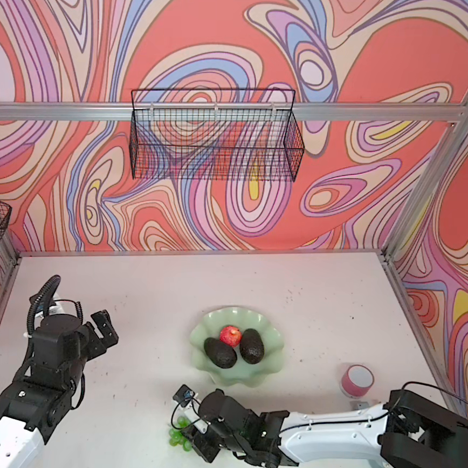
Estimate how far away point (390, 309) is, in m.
1.118
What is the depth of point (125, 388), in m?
0.947
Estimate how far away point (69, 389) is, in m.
0.568
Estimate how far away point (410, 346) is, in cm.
104.1
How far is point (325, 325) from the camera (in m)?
1.075
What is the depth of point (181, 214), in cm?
117.8
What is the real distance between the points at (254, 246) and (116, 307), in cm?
48.8
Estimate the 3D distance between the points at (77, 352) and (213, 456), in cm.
35.4
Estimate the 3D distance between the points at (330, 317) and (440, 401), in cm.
31.8
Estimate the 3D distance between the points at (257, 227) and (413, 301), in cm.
51.4
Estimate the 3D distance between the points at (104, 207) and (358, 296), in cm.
77.8
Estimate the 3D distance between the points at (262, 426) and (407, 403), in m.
0.250
